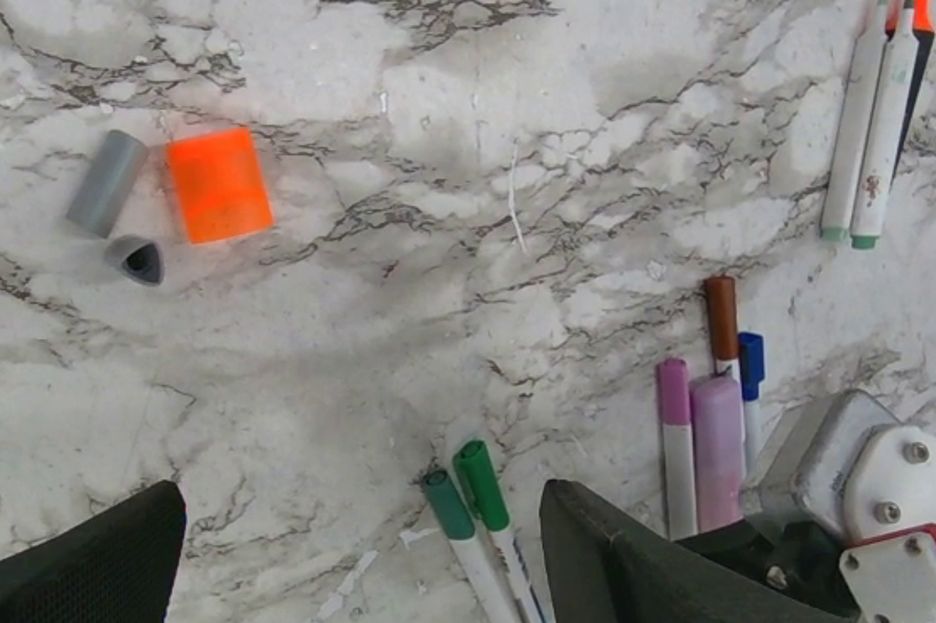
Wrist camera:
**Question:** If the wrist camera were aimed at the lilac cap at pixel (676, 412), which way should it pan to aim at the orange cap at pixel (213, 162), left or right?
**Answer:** left

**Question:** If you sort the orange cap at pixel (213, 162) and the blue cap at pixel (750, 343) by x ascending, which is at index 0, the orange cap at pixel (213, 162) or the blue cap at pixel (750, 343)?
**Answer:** the orange cap

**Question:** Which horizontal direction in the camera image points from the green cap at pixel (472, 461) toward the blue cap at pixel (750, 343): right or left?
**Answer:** right

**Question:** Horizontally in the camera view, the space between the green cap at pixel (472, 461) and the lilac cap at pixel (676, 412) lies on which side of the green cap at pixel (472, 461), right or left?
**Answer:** right

